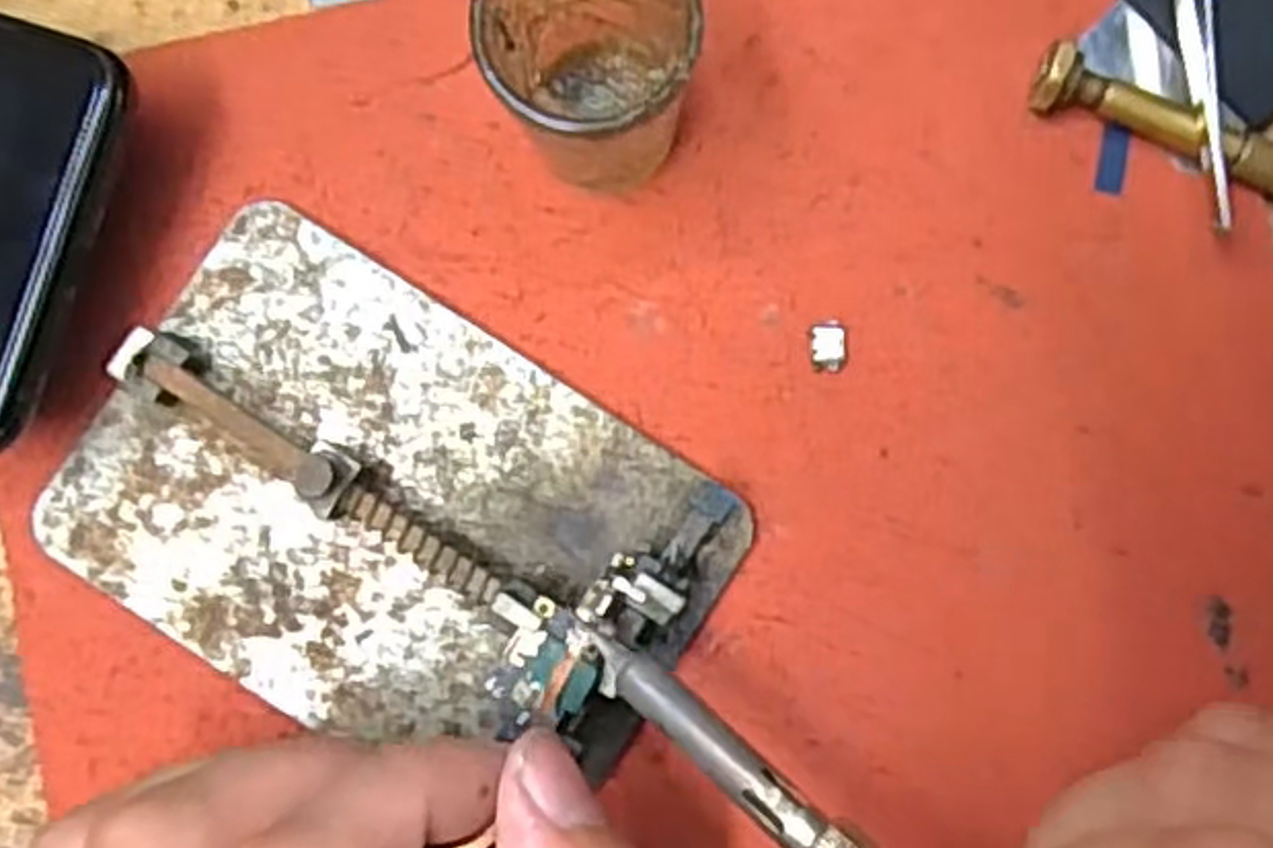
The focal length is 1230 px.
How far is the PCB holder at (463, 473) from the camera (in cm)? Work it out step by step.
Endpoints: (162, 318), (682, 656)
Actual size ≈ 11.5 cm
Size in pixels = sqrt((682 - 162)^2 + (656 - 318)^2) = 620 px
Depth = focal length * actual size / size in pixels = 1230 * 11.5 / 620 = 22.8 cm
